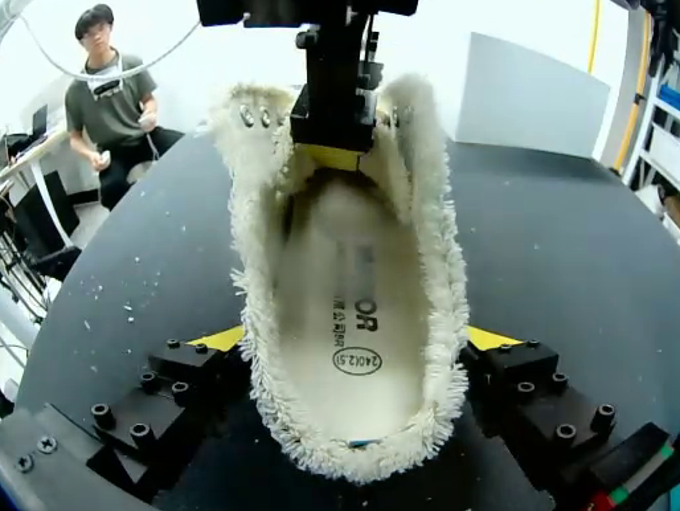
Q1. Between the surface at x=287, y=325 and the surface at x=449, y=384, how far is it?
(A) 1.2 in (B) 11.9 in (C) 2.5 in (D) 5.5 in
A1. C

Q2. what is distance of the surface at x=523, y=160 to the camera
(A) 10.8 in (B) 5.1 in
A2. A

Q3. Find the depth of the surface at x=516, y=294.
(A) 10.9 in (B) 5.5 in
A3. B

